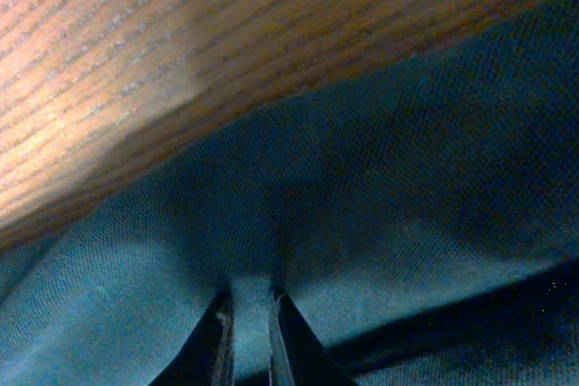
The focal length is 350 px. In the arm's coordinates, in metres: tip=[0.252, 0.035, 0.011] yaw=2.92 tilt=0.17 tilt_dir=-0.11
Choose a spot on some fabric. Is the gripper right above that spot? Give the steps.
Fabric: at (391, 194)
Going straight down, the gripper lands at: (255, 290)
Gap right in the picture ≈ 0.035 m
Gap up in the picture ≈ 0.033 m
Picture right, in the arm's axes = (cos(yaw), sin(yaw)) = (cos(2.92), sin(2.92)) = (-0.976, 0.220)
Picture up, in the arm's axes = (-sin(yaw), cos(yaw)) = (-0.220, -0.976)
Move = gap right × picture right + gap up × picture up = 0.035 × (-0.976, 0.220) + 0.033 × (-0.220, -0.976) = (-0.041, -0.025) m
New position = tip + move = (0.252, 0.035) + (-0.041, -0.025) = (0.211, 0.010) m
Distance to move = √((-0.041)² + (-0.025)²) = 0.048 m
Lined up (within 0.02 m)? 0.048 ≥ 0.02, so no
